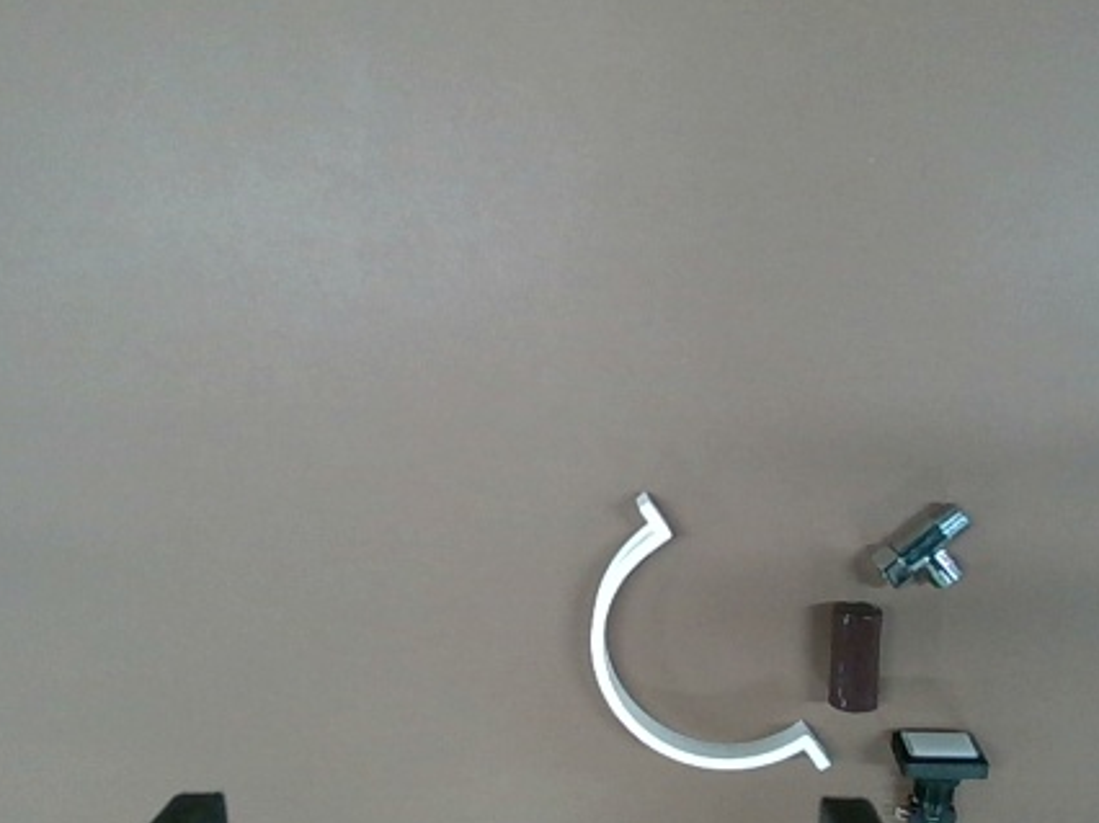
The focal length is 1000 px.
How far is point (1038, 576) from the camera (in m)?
0.602
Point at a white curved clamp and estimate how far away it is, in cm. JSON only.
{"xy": [666, 741], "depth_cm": 60.9}
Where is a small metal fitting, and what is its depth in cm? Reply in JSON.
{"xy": [914, 555], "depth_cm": 58.3}
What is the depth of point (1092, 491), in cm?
59.2
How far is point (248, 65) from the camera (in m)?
0.576
